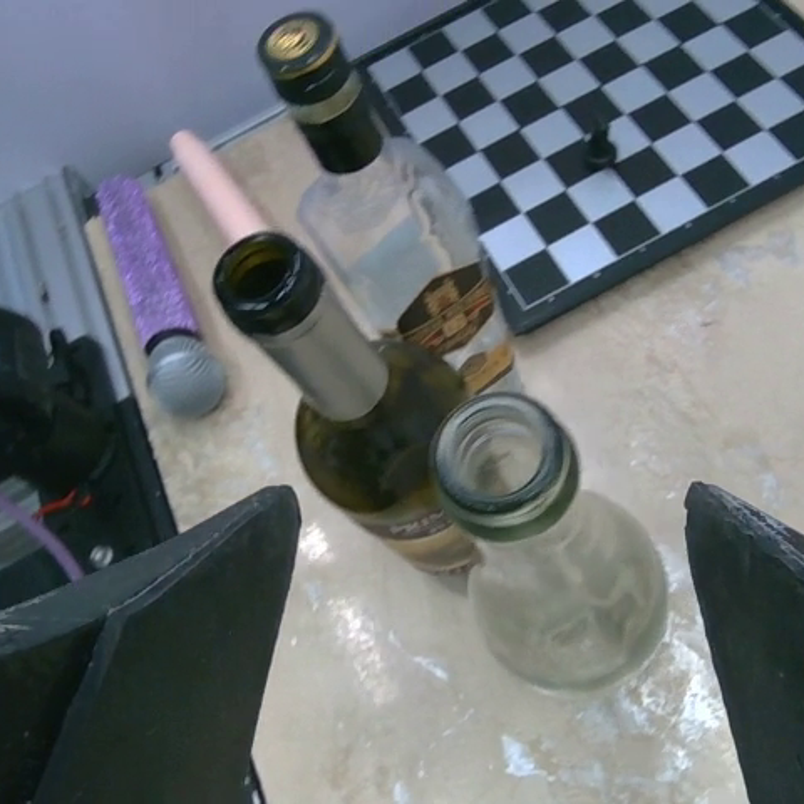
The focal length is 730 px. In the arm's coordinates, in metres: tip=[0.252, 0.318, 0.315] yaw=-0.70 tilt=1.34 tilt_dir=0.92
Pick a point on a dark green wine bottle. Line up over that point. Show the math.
Dark green wine bottle: pixel (379, 386)
Where the gripper would land: (489, 548)
Offset right in the picture ~ -0.048 m
Offset up in the picture ~ 0.079 m
Picture right, in the arm's axes = (cos(yaw), sin(yaw)) = (cos(-0.70), sin(-0.70)) = (0.765, -0.644)
Picture up, in the arm's axes = (-sin(yaw), cos(yaw)) = (0.644, 0.765)
Move = offset right * picture right + offset up * picture up = -0.048 * (0.765, -0.644) + 0.079 * (0.644, 0.765) = (0.014, 0.091) m
Goal = tip + move = (0.252, 0.318) + (0.014, 0.091) = (0.266, 0.409) m
Length of the move = sqrt(0.014**2 + 0.091**2) = 0.092 m
Lined up to begin with (within 0.02 m)? 0.092 >= 0.02, so no
